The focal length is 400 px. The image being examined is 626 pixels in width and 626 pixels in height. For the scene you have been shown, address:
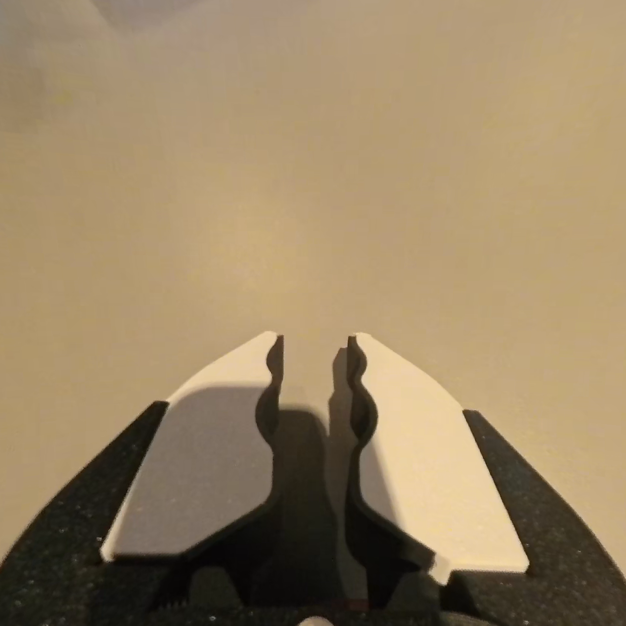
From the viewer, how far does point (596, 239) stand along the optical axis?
176 mm

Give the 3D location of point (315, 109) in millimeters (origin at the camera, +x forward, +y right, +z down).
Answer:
(222, 1, -101)

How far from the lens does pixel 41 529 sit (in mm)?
60

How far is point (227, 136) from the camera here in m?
0.22

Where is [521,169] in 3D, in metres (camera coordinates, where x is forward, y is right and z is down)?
(0.196, 0.096, -0.063)

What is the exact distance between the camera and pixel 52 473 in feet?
0.48

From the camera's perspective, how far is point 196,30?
10.12 inches

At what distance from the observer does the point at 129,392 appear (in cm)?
16.0

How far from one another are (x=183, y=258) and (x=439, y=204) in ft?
0.39

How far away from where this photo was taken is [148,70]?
9.66 inches

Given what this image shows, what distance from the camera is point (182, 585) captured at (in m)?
0.06

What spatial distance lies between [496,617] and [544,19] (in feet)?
0.95

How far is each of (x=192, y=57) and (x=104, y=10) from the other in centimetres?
7.7

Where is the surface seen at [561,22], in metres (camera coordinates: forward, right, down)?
(0.236, 0.131, -0.151)

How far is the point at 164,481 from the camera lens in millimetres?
70
